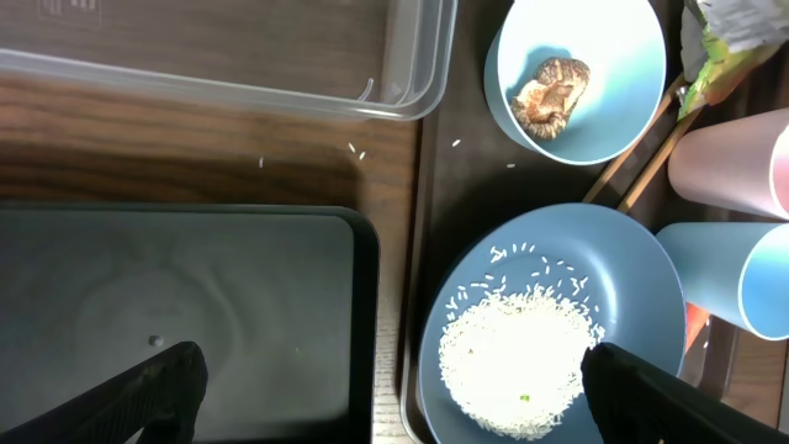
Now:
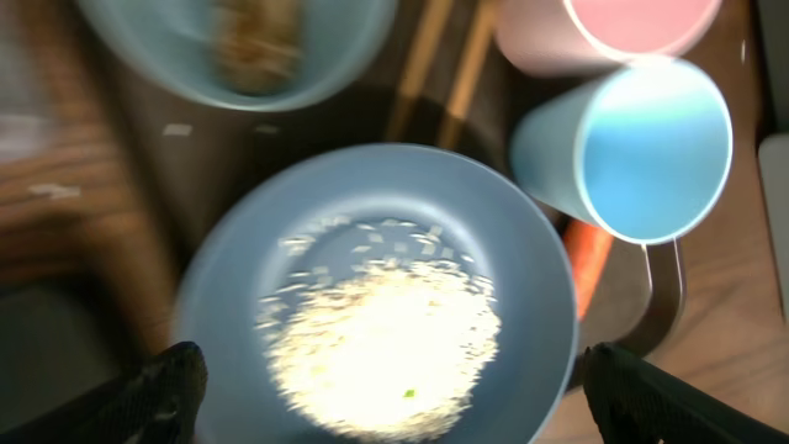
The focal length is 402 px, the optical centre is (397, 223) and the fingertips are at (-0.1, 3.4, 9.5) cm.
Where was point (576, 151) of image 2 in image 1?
[743, 268]
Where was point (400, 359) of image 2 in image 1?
[527, 368]
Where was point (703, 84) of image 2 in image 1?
out of view
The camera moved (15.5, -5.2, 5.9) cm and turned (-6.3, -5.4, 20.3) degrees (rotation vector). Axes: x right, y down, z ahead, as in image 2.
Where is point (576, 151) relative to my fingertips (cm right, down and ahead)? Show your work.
Match in image 1: (743, 268)
Lens distortion: small
With the camera's turn undone = (743, 268) rotated by (6.3, 5.4, -20.3) degrees = (804, 84)
Shift in x = 804 − 576 = 228 px
Pixels from centre = 804 − 397 = 407 px
Depth = (focal length × move right − pixels from centre × move ahead) / shift = (402 × 15.5 − 407 × 5.9) / 228 = (6231 − 2401.3) / 228 = 3829.7 / 228 = 16.8 cm
Right of the camera = (x − centre x) × depth / focal length = (576 − 397) × 16.8 / 402 = 7.5 cm
Down from the camera = (y − centre y) × depth / focal length = (151 − 223) × 16.8 / 402 = -3.0 cm
Offset = (right, down, depth) − fingertips = (7.5, -3.0, 16.8) − (-0.1, 3.4, 9.5) = (7.6, -6.4, 7.3) cm
Would closing now pinch that exact spot? no
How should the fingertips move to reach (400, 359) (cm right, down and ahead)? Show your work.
Match in image 1: (527, 368)
Lens distortion: small
With the camera's turn undone = (527, 368) rotated by (6.3, 5.4, -20.3) degrees = (601, 265)
Shift in x = 601 − 400 = 201 px
Pixels from centre = 601 − 397 = 204 px
Depth = (focal length × move right − pixels from centre × move ahead) / shift = (402 × 15.5 − 204 × 5.9) / 201 = (6231 − 1203.6) / 201 = 5027.4 / 201 = 25.0 cm
Right of the camera = (x − centre x) × depth / focal length = (400 − 397) × 25.0 / 402 = 0.2 cm
Down from the camera = (y − centre y) × depth / focal length = (359 − 223) × 25.0 / 402 = 8.5 cm
Offset = (right, down, depth) − fingertips = (0.2, 8.5, 25.0) − (-0.1, 3.4, 9.5) = (0.3, 5.1, 15.5) cm
Would closing now pinch that exact spot? no
